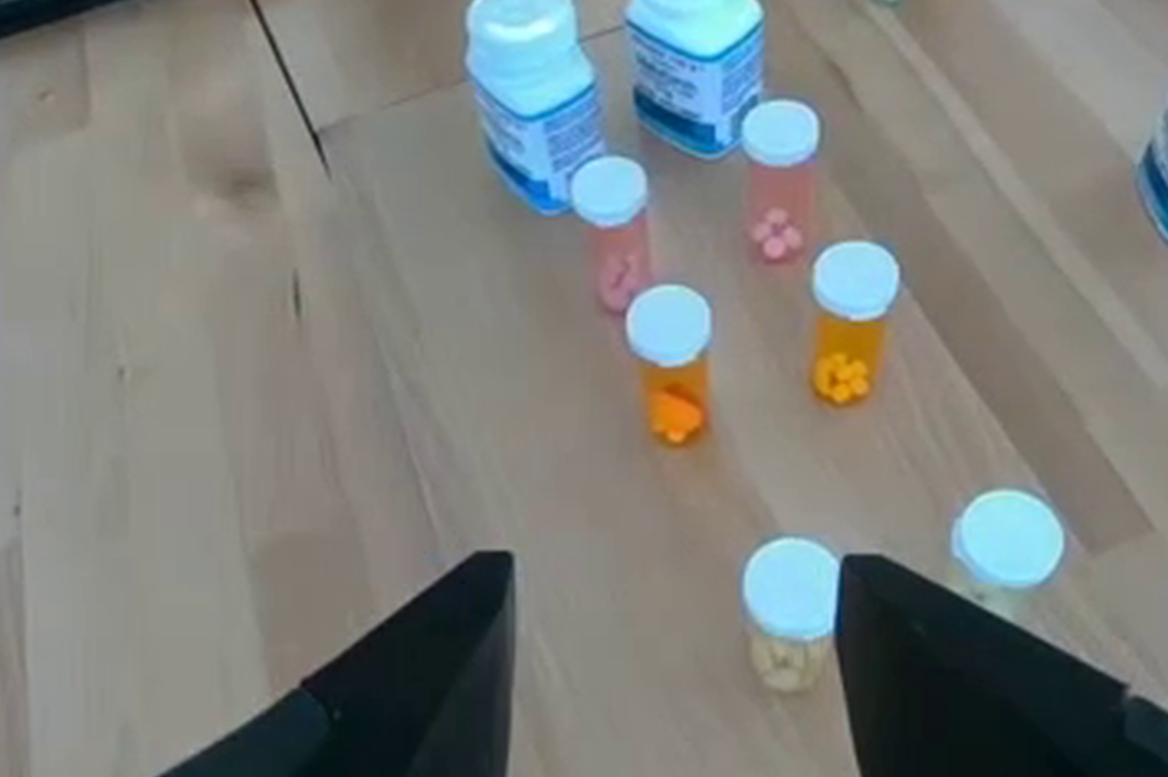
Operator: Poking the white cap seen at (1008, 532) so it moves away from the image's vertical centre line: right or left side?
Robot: left
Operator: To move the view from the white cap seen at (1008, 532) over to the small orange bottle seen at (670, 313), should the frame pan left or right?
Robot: left
